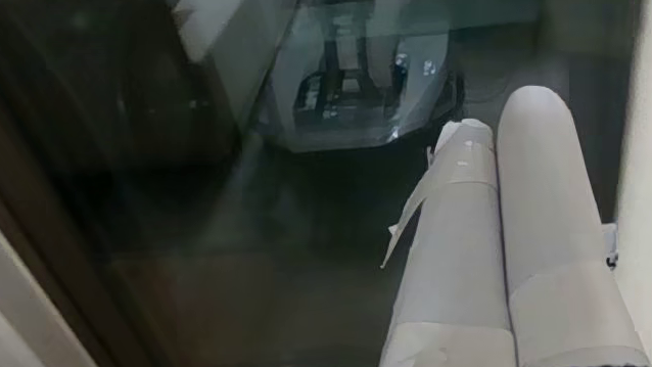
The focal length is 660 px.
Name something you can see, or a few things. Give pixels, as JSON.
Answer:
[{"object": "glass", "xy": [214, 236]}]

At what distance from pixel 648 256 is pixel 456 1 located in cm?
41.9

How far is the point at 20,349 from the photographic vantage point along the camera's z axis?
1180 millimetres

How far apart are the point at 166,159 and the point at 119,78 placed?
14.8 cm

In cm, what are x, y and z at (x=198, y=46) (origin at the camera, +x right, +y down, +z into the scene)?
(-16.4, -18.2, 91.3)

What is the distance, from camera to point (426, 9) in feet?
2.732

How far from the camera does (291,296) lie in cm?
123.3

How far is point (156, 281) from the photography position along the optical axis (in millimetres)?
1238

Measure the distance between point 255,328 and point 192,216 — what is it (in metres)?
0.301

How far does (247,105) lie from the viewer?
967mm

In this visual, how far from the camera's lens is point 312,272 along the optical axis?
1187mm

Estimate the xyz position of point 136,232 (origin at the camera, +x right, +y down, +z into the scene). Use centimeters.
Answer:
(-30.7, 8.2, 116.1)

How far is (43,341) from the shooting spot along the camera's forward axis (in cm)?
121.1

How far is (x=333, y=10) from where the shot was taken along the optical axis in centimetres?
85.3

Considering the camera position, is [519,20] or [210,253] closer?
[519,20]

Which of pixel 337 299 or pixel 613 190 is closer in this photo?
pixel 613 190

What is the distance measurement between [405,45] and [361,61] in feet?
0.215
